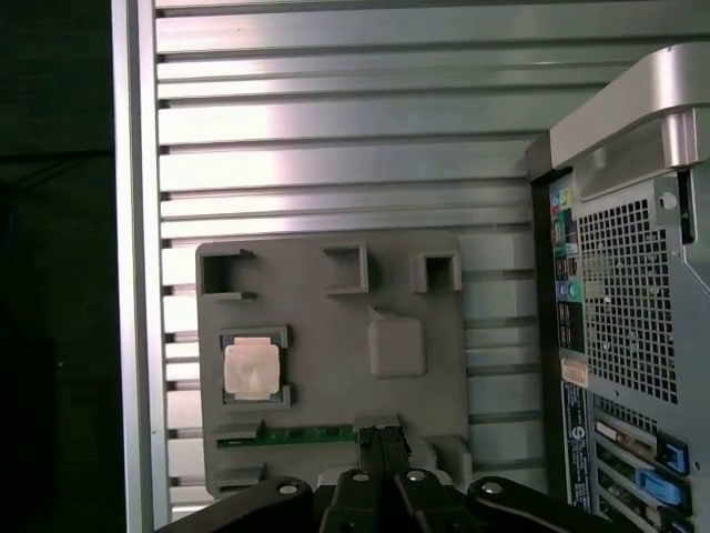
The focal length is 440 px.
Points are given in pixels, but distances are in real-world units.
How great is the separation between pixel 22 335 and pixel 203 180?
3.770 feet

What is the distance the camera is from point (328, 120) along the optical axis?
0.374m

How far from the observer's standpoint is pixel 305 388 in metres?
0.360

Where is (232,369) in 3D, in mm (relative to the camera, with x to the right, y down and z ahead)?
(-94, 77, 345)

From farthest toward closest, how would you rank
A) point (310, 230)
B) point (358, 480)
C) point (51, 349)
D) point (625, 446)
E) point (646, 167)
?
point (51, 349) > point (310, 230) > point (625, 446) > point (646, 167) > point (358, 480)

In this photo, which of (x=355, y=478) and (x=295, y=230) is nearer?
(x=355, y=478)

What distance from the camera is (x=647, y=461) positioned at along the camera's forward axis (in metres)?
0.261

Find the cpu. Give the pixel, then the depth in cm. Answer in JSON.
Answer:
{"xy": [252, 370], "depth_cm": 34.5}

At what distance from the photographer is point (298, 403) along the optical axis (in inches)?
14.17

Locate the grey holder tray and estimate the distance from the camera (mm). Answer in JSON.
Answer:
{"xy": [323, 355], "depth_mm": 361}

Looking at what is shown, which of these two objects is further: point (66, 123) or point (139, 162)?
point (66, 123)

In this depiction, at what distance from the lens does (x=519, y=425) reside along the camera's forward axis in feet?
1.205

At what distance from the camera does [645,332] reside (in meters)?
0.248

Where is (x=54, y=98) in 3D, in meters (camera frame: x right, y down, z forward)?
(-0.831, -0.482, 1.213)

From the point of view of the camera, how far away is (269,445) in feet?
1.094

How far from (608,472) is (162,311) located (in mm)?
372

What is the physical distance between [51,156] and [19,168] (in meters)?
0.085

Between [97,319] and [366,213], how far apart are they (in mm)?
1094

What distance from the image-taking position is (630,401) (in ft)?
0.864
